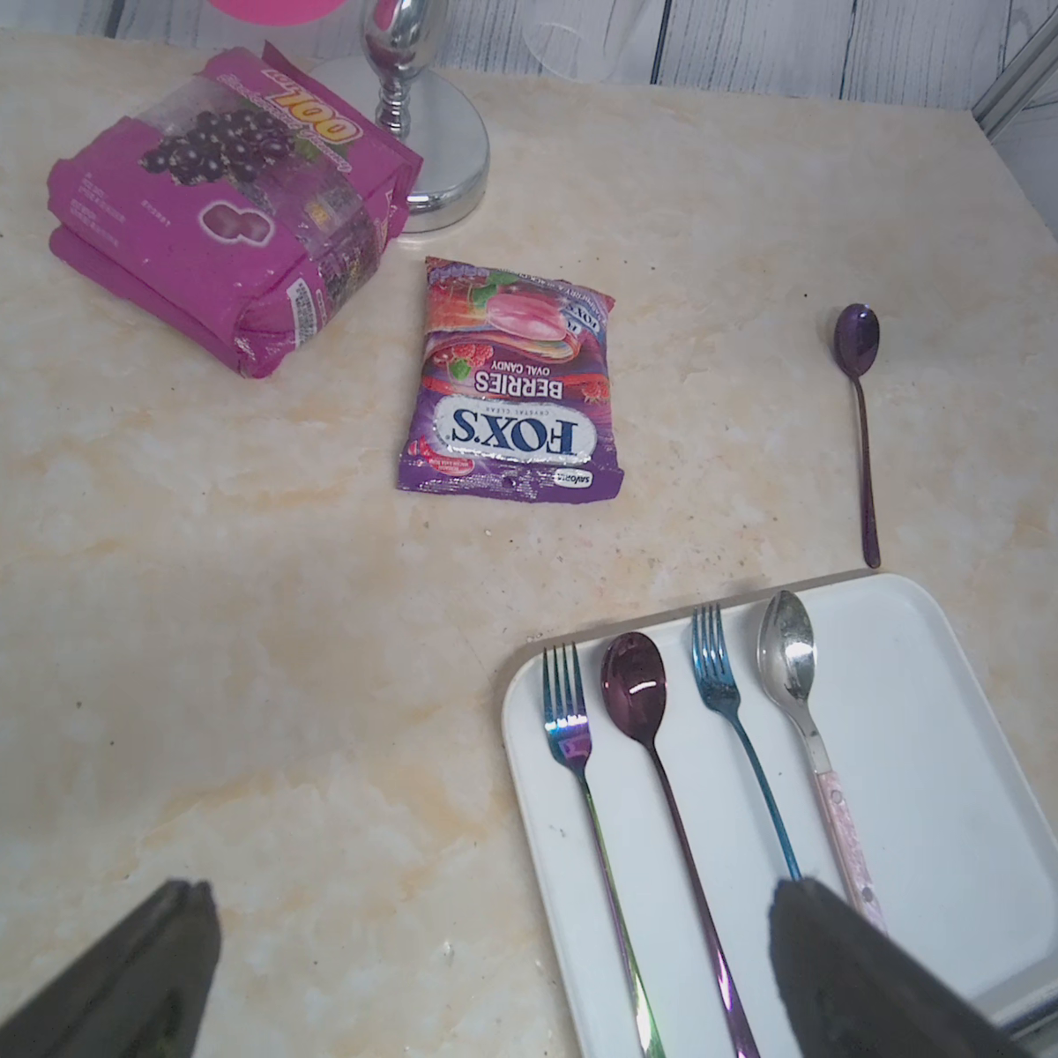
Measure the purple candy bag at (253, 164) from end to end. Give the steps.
Real span ≈ 15.7 cm
Endpoints: (147, 309), (314, 82)
Span in the image = √((314 − 147)² + (309 − 82)²) = 282 px
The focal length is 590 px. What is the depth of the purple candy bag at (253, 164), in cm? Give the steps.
Depth = focal length × real span ÷ span in the image = 590 × 15.7 ÷ 282 = 32.8 cm
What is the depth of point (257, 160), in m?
0.31
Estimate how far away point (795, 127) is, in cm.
56.5
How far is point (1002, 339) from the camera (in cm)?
51.4
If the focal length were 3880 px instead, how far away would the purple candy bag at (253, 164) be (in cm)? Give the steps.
Depth = focal length × real span ÷ span in the image = 3880 × 15.7 ÷ 282 = 216.0 cm
